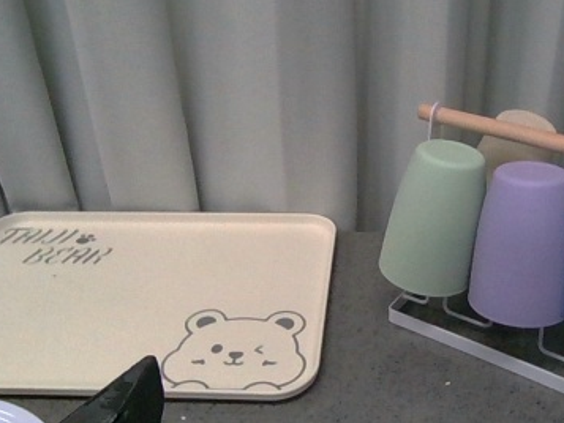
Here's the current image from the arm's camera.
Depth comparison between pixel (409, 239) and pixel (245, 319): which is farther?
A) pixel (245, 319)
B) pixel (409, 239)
A

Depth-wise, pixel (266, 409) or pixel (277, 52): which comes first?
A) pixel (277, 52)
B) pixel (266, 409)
B

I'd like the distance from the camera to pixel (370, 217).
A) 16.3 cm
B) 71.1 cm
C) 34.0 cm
B

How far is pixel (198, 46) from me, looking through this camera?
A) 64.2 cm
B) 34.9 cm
A

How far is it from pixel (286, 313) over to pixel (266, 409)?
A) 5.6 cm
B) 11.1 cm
B

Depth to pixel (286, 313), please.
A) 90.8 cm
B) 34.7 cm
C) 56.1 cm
C

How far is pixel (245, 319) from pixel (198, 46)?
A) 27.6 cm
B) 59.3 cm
A

